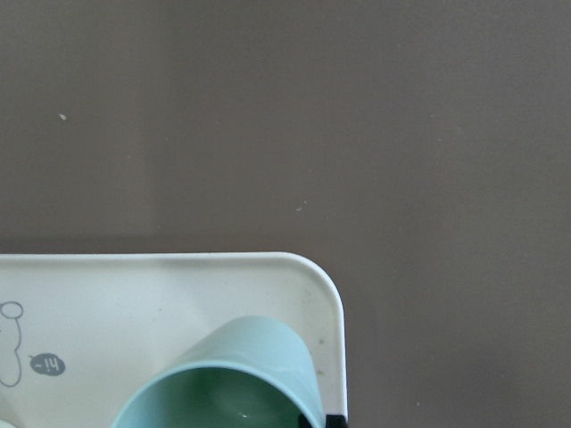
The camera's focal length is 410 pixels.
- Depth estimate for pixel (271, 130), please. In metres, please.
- 0.229 m
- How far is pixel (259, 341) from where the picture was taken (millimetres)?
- 213 mm
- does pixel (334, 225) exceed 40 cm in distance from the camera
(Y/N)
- N
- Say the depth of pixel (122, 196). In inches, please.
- 10.0 in
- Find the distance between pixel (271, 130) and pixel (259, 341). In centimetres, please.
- 11.3 cm
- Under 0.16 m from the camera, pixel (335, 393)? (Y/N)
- N
